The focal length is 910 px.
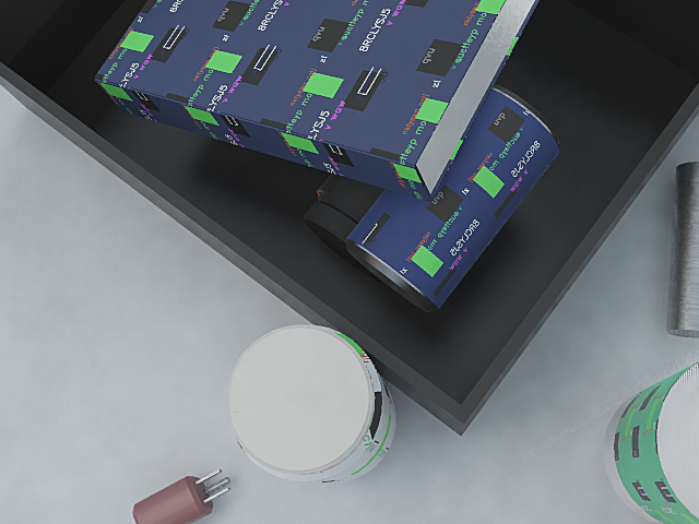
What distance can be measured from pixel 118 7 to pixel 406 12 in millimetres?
285

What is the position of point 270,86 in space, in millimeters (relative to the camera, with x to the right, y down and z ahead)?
(-44, -98, 508)

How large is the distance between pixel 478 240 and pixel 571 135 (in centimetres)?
16.7

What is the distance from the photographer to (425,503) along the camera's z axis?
22.85 inches

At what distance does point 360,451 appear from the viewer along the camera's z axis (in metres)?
0.46

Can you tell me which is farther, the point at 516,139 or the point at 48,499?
the point at 48,499

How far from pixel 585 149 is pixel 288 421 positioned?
0.30 meters

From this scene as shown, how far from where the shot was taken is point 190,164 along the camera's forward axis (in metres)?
0.65

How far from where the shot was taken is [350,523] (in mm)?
582

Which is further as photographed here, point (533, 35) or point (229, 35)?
point (533, 35)

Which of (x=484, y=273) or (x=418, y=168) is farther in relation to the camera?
(x=484, y=273)

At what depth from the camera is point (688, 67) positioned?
2.042 feet

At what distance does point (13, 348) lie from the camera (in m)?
0.64

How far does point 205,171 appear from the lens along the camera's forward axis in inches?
25.52

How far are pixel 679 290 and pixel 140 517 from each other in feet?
1.20

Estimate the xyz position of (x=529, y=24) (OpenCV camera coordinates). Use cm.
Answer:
(12.8, -16.9, 64.9)

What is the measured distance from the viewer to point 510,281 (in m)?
0.61

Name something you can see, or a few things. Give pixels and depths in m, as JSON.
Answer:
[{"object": "plug", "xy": [179, 501], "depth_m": 0.564}, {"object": "jar", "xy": [310, 405], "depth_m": 0.452}, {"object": "can", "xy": [460, 205], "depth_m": 0.489}]
